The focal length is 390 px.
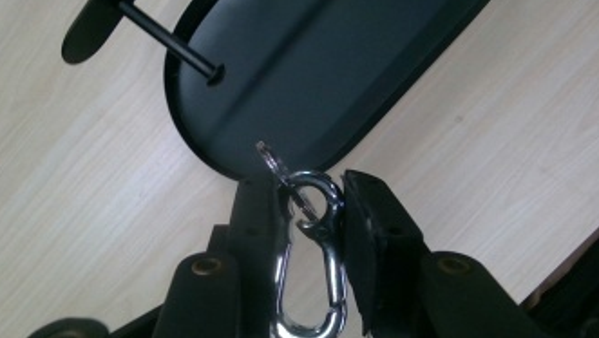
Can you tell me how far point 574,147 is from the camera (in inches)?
13.02

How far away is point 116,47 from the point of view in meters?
0.294

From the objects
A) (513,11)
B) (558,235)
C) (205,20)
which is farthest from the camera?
(558,235)

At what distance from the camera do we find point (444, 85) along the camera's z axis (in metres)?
0.316

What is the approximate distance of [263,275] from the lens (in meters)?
0.077

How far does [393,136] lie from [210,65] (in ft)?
0.707

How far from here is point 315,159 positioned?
12.42 inches

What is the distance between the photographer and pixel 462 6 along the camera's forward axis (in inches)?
12.16

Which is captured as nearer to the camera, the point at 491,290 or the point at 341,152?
the point at 491,290

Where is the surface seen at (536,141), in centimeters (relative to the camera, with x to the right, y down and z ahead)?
(18.9, -2.2, 32.8)

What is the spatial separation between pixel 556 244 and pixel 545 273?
0.086 ft

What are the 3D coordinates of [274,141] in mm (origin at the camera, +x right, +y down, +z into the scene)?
(-21, -21, 310)

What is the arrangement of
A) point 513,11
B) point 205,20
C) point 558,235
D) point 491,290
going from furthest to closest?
point 558,235 → point 513,11 → point 205,20 → point 491,290

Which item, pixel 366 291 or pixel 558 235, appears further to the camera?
pixel 558 235

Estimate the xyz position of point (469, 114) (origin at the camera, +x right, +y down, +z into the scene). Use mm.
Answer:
(133, -43, 321)

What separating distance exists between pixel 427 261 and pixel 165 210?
0.887 feet

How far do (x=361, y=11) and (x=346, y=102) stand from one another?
0.068 meters

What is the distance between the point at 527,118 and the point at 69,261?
1.274ft

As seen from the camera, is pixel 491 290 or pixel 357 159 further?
pixel 357 159

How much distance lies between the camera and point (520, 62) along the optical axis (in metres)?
0.319

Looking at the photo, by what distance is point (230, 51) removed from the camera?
29.8 centimetres

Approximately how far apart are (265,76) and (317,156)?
0.074 metres

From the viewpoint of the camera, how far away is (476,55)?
1.036 feet
